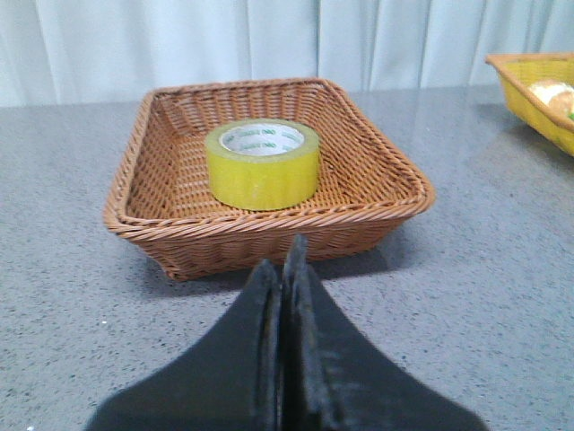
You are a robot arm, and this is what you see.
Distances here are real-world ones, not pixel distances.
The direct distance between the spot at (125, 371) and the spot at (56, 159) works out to 364 mm.
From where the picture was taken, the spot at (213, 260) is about 325 mm away.
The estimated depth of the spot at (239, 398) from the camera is 59 mm.
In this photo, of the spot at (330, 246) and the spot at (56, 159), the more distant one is the spot at (56, 159).
